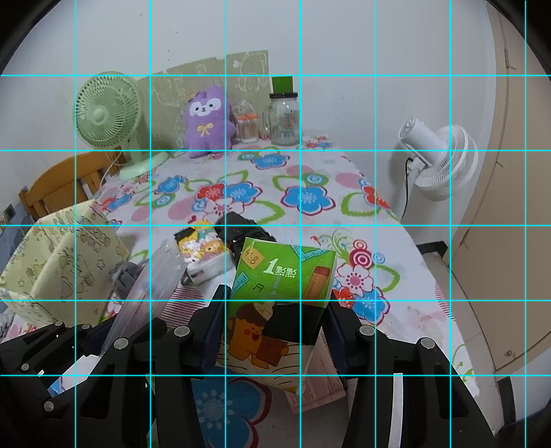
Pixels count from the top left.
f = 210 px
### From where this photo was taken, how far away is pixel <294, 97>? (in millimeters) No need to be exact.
435 mm, roughly.

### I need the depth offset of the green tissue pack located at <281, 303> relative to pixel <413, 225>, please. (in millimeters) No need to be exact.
That's about -853 mm.

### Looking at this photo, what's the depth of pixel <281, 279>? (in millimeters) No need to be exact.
Maybe 97 mm.

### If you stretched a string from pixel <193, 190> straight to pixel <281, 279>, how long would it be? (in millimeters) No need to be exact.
Straight line: 330 mm.

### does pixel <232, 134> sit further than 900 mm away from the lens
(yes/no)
No.

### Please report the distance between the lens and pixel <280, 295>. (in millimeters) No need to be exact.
The depth is 94 mm.

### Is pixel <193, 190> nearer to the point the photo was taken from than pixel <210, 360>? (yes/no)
No.

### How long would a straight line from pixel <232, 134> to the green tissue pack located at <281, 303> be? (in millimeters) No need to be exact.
That's roughly 534 mm.

